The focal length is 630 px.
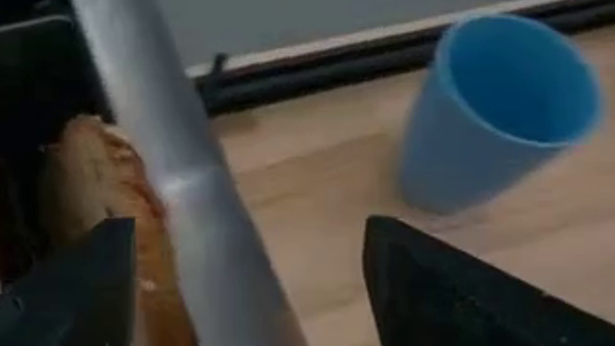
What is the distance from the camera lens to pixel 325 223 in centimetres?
36.7

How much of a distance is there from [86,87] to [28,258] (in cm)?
5.2

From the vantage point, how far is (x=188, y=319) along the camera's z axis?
0.447 feet

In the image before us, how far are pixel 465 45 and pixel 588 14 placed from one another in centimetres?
20.4

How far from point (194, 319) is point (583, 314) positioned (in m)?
0.084

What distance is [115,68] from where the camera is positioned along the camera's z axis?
0.535 feet

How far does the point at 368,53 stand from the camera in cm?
42.3

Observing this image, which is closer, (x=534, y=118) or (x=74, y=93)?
(x=74, y=93)

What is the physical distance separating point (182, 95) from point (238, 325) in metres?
0.070

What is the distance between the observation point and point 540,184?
420 mm

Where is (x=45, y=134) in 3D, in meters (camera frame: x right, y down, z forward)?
(-0.080, -0.012, 0.181)

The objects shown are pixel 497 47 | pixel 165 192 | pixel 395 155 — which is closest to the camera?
pixel 165 192

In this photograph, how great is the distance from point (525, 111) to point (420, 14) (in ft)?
4.709

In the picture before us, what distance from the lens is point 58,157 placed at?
149mm

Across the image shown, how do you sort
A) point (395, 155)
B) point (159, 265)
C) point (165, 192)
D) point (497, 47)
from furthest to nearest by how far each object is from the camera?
point (395, 155), point (497, 47), point (165, 192), point (159, 265)

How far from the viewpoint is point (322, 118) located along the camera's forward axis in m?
0.403

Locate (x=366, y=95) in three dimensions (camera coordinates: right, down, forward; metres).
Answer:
(0.037, -0.051, 0.420)

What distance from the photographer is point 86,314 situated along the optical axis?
2.85 inches

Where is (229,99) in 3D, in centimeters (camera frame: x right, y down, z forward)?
(-4.9, -4.5, 38.1)

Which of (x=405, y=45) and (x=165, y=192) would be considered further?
(x=405, y=45)

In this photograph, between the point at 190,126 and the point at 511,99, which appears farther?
the point at 511,99

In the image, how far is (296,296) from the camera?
13.45 inches

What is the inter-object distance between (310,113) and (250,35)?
3.873ft
